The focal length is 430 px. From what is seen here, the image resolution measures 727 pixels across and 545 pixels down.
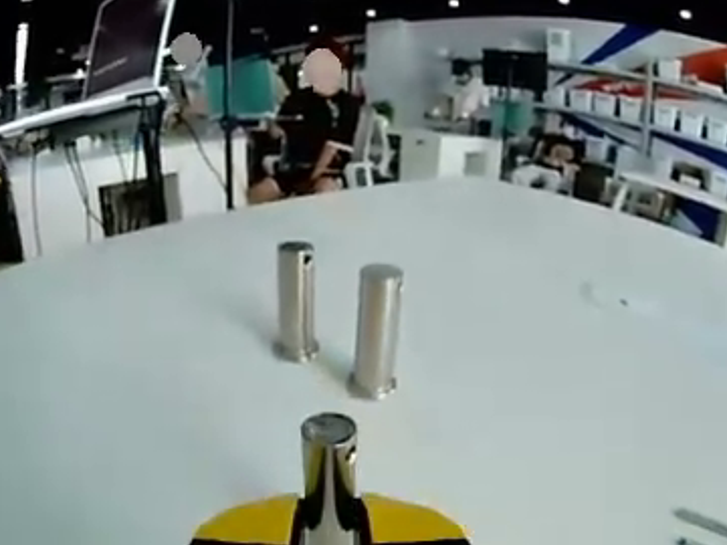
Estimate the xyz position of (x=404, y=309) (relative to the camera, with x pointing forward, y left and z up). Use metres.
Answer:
(0.307, -0.030, -0.026)

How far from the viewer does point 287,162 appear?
90.68 inches

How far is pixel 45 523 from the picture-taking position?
4.24 inches

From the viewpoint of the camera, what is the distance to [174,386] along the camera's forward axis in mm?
203

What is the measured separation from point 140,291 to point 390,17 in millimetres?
5927

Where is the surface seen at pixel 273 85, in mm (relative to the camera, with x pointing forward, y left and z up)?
(1649, 351, 787)

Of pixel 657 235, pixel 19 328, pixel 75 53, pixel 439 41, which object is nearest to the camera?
pixel 19 328

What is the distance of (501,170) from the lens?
380.1 cm

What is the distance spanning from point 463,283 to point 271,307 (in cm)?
16.5

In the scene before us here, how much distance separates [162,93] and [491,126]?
3.77 meters

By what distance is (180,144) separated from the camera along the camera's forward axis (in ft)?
5.94

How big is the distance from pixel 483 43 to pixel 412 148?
2652 millimetres

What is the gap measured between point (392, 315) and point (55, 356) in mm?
206

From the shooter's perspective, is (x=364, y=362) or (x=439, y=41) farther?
(x=439, y=41)

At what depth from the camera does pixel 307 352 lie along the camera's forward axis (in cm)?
23.7

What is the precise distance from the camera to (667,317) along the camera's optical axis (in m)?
0.32

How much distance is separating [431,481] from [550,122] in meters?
5.37

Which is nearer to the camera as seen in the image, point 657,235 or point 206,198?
point 657,235

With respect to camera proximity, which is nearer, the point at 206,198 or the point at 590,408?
the point at 590,408

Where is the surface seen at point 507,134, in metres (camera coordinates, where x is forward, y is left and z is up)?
(3.589, -1.318, 1.247)

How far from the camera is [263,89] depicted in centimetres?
163.7

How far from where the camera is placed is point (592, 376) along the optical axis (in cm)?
23.5

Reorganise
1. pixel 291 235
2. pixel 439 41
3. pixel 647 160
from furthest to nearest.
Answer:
pixel 439 41
pixel 647 160
pixel 291 235
